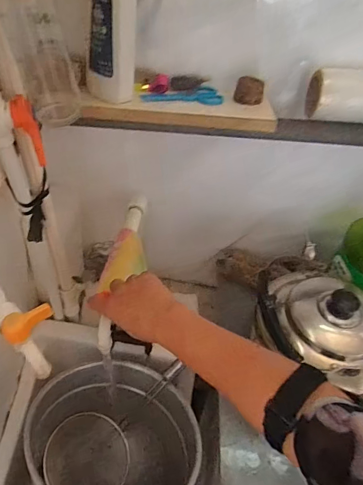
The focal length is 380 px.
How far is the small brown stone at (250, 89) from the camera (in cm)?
54.9
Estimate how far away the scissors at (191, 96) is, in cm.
56.8
